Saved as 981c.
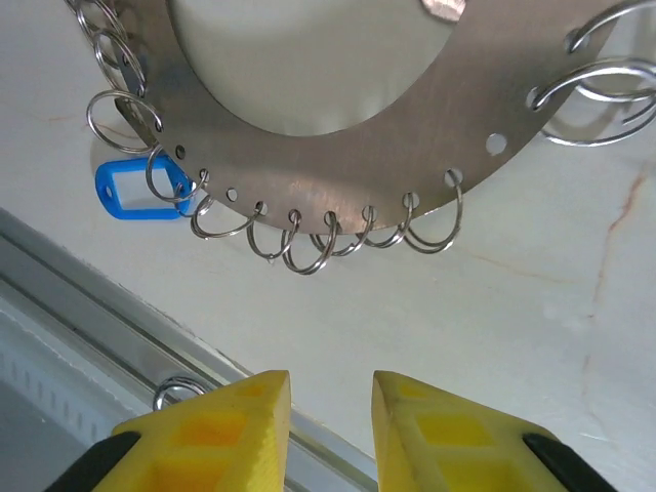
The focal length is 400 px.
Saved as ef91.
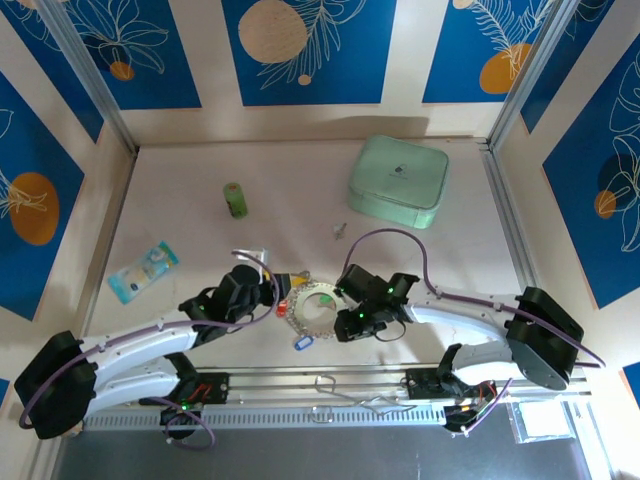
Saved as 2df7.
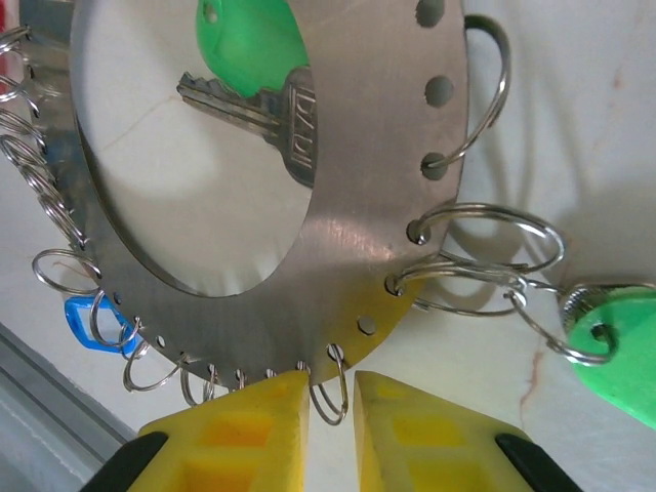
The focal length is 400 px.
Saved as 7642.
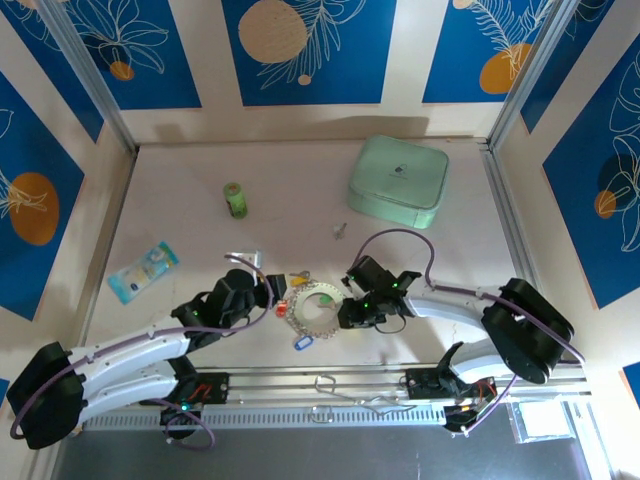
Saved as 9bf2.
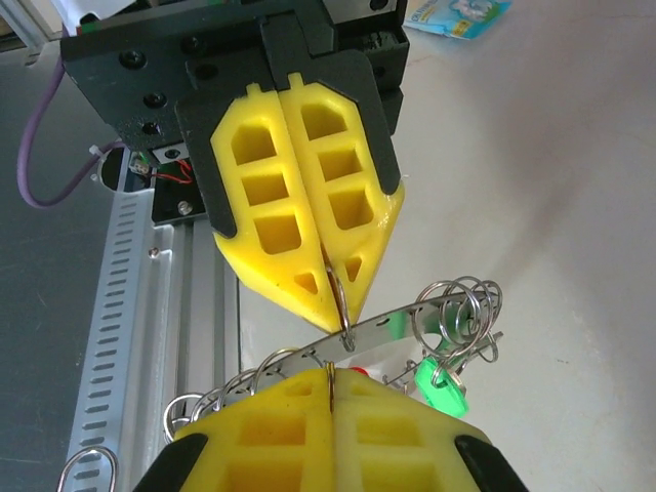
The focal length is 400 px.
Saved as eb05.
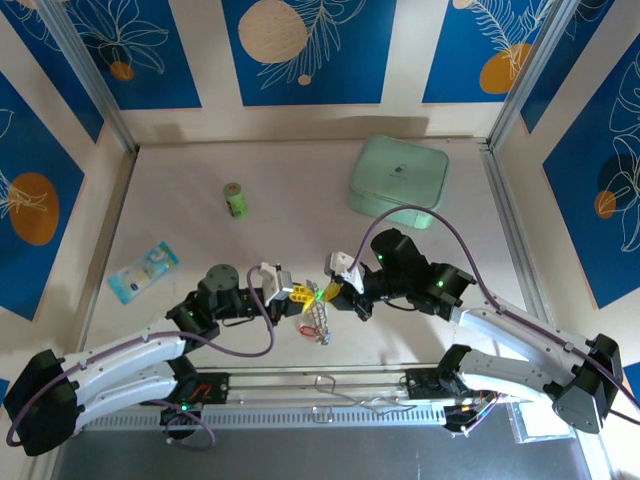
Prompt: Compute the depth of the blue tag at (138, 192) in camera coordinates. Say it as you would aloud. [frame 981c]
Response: fifteen centimetres

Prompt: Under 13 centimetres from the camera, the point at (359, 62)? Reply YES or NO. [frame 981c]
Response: YES

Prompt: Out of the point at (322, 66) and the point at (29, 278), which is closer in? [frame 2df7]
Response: the point at (322, 66)

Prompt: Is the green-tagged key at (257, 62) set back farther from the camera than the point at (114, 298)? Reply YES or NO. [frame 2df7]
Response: NO

